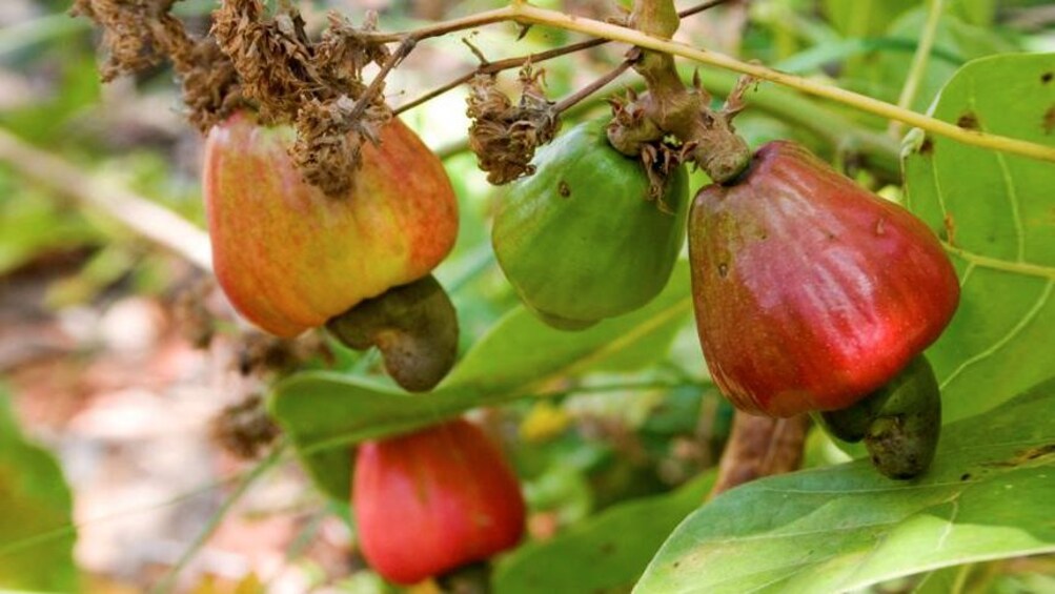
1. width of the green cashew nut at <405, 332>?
2.4 centimetres
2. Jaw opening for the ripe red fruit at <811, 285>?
5.3 centimetres
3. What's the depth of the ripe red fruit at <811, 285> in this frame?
43.5 centimetres
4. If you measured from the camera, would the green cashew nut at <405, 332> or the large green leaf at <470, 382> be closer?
the green cashew nut
